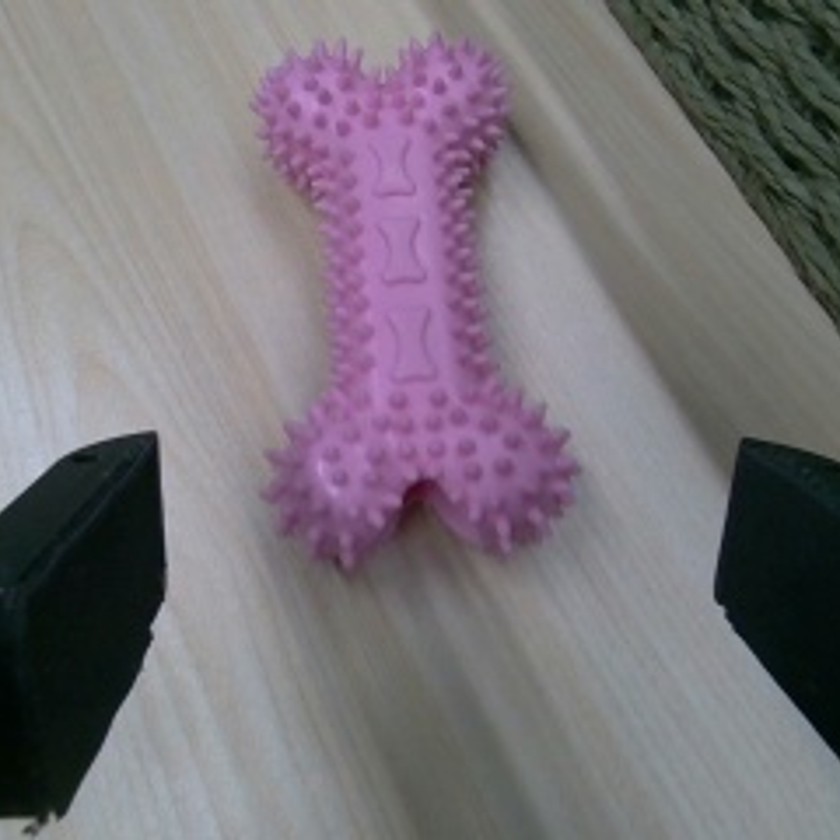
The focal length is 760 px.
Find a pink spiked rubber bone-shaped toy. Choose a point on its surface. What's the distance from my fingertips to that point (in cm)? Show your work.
Where the fingertips would meet: at (426, 464), depth: about 11.2 cm
Pink spiked rubber bone-shaped toy: at (421, 428), depth: about 13.9 cm
Forward = object depth - fingertip depth = 13.9 - 11.2 = 2.7 cm
Right of the fingertips: about 0.1 cm
Down from the fingertips: about -0.5 cm
Distance = sqrt(forward^2 + right^2 + down^2) = sqrt(2.7^2 + 0.1^2 + (-0.5)^2) = 2.7 cm
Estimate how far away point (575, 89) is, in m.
0.196
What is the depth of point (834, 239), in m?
0.162
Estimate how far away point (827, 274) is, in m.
0.167
